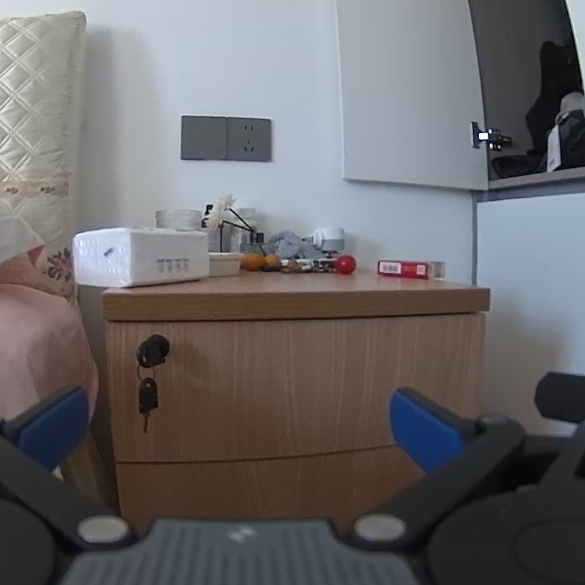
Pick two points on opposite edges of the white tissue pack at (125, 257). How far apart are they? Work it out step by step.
Actual size ≈ 16.0 cm
Edge pixels: (72, 257), (208, 257)
Size in the image = 208 − 72 = 136 px
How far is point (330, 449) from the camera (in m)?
0.465
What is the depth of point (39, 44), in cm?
69.3
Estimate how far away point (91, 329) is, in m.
0.837
